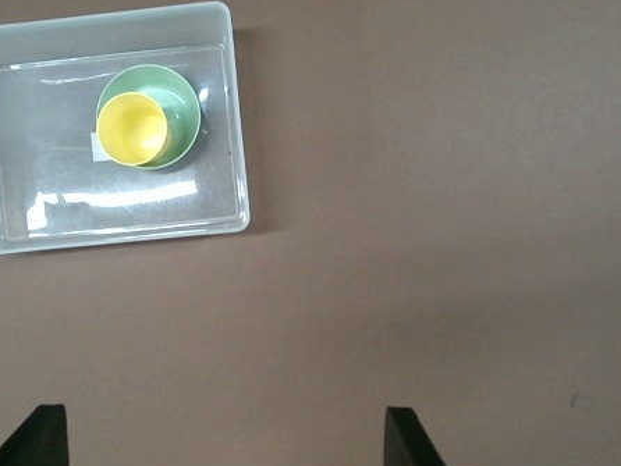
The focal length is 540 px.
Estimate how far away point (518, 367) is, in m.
0.668
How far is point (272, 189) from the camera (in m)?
0.663
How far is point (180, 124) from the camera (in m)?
0.642
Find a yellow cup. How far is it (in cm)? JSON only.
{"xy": [131, 125], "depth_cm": 59.3}
